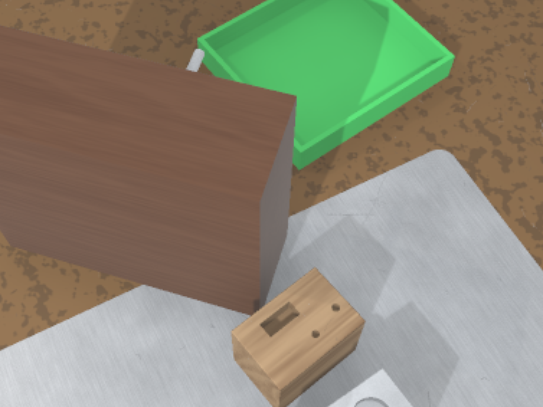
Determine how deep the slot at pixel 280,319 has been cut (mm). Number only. 11
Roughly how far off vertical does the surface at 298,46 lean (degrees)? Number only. 90
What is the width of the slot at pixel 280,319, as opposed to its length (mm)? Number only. 10
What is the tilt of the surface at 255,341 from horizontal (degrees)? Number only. 0
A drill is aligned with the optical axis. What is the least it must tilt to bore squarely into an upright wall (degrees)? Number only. 61
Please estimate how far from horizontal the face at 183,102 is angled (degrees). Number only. 0
